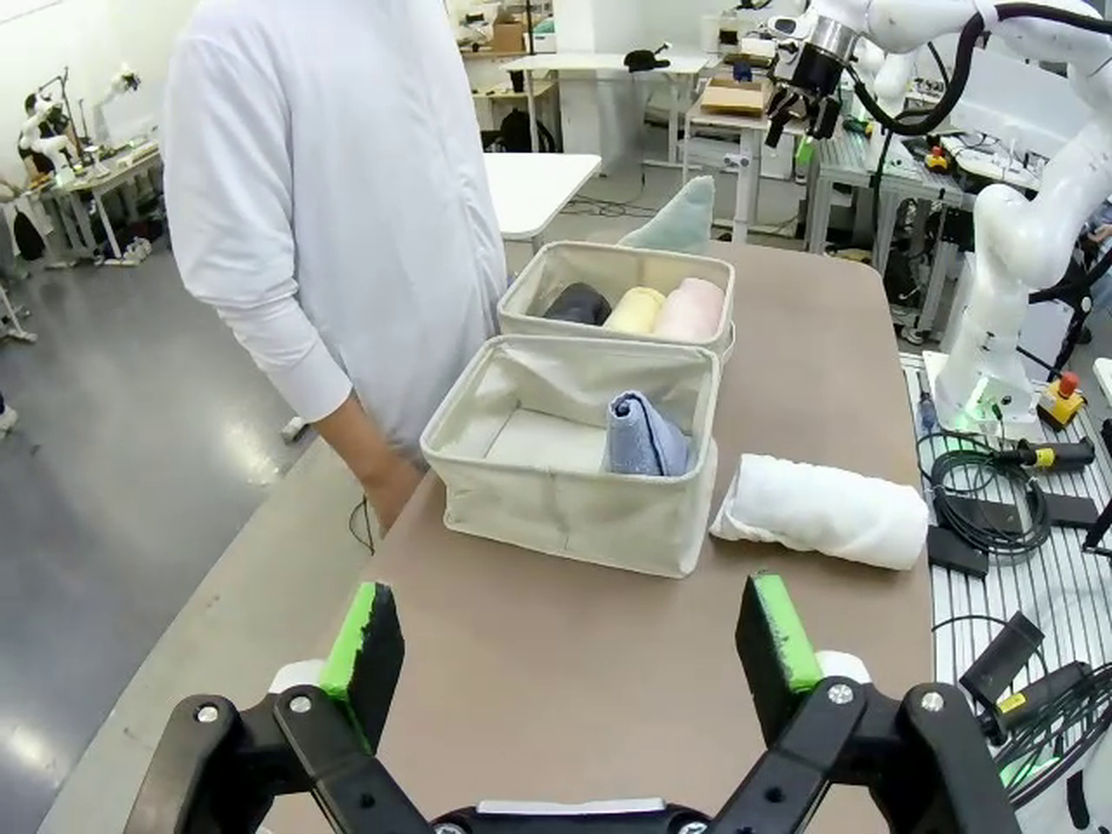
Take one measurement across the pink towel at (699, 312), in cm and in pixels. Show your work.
Real size ≈ 7.5 cm
Edges: (665, 304), (719, 317)
Size in pixels = √((719 - 665)² + (317 - 304)²) = 56 px
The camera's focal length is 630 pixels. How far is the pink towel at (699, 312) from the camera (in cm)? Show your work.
Distance = focal length × real size / size in pixels = 630 × 7.5 / 56 = 84.4 cm
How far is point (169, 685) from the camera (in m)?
1.411
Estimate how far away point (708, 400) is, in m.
0.645
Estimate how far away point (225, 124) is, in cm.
50.9
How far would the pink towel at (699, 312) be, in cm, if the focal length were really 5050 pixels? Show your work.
Distance = focal length × real size / size in pixels = 5050 × 7.5 / 56 = 676.3 cm
